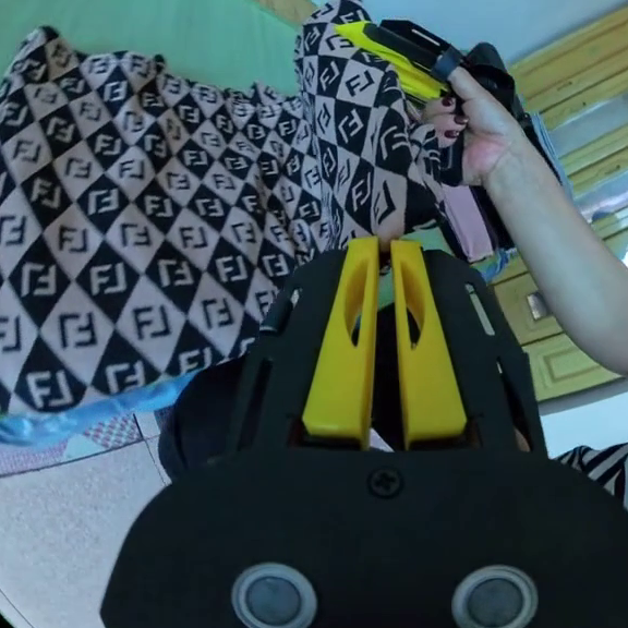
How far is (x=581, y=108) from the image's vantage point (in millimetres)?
1000

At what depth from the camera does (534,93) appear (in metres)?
1.169

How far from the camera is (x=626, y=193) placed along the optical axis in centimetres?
99.5

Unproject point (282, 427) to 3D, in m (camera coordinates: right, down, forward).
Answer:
(-0.008, 0.027, 0.071)

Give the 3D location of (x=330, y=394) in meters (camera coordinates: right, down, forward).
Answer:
(0.004, 0.020, 0.075)

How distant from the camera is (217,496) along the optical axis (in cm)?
5.6

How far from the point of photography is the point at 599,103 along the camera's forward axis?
36.06 inches

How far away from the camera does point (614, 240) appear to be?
1122mm

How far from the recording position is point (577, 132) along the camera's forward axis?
3.586 ft

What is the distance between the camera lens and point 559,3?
0.673 meters

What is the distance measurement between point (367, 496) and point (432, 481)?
0.012m

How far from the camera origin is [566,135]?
1147 mm

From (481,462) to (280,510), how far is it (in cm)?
3.9

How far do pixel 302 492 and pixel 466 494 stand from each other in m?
0.030

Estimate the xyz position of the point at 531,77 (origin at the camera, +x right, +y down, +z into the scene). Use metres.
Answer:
(1.292, -1.430, 1.149)
